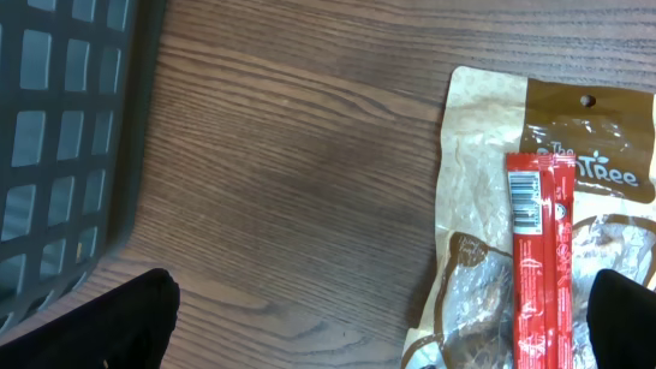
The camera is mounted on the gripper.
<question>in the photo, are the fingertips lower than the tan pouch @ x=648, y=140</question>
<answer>Yes.</answer>
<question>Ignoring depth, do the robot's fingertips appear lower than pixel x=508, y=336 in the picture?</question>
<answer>No.</answer>
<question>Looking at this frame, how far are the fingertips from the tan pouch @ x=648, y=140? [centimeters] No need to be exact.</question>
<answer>19 cm.</answer>
